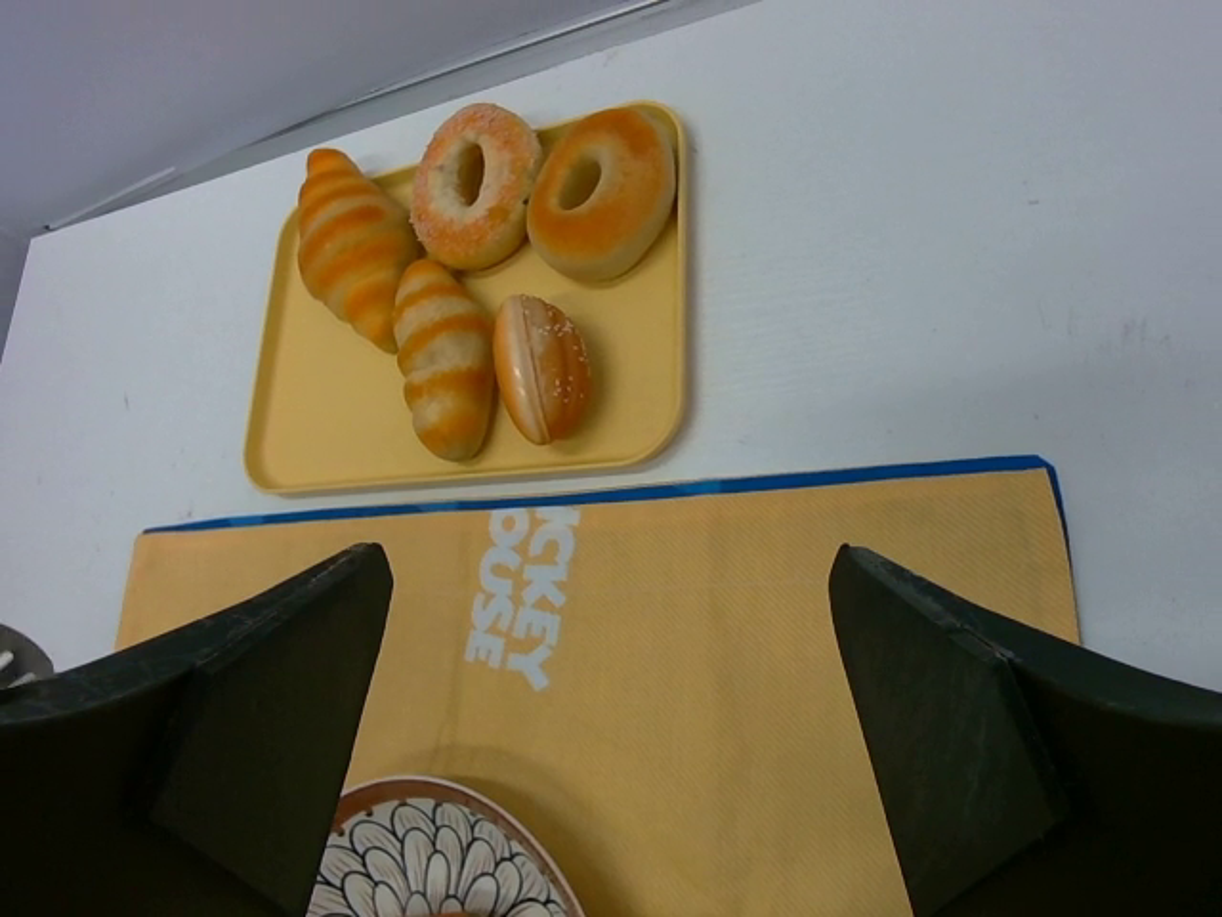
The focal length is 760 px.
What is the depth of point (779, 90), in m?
0.41
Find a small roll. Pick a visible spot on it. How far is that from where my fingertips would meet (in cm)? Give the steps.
Where the fingertips would meet: pixel (604, 561), depth ≈ 14.9 cm
Small roll: pixel (541, 367), depth ≈ 37.4 cm
Forward = object depth - fingertip depth = 37.4 - 14.9 = 22.5 cm
Right of the fingertips ≈ -3.1 cm
Down from the fingertips ≈ -6.4 cm
Straight-line distance = √(forward² + right² + down²) = √(22.5² + (-3.1)² + (-6.4)²) = 23.6 cm
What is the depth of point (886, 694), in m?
0.12
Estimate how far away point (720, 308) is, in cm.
39.4
